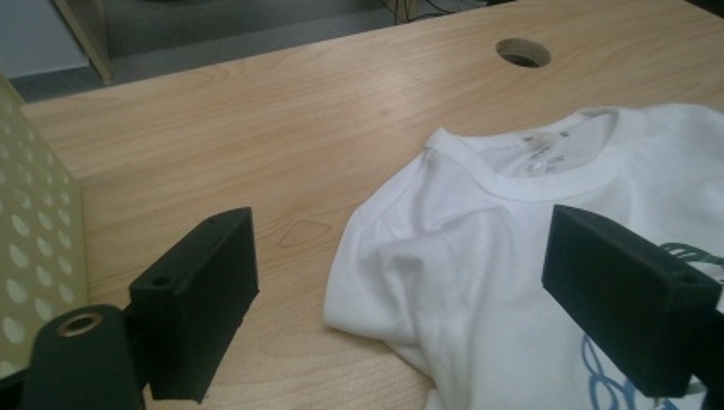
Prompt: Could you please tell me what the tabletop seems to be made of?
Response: Light wood or wood-effect laminate

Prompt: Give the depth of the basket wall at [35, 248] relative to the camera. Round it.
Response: 15 cm or so.

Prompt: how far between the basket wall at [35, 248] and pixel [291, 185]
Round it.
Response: Roughly 12 cm in a straight line.

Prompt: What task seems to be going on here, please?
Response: The gripper seems to be getting ready to handle the white shirt, perhaps to fold it or put it away.

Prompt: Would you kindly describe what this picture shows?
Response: A white T-shirt with a printed design lies on a light wooden table between two dark gripper fingers, with a pale yellow perforated container at the left edge.

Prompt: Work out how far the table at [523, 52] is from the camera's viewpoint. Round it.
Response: Maybe 35 cm.

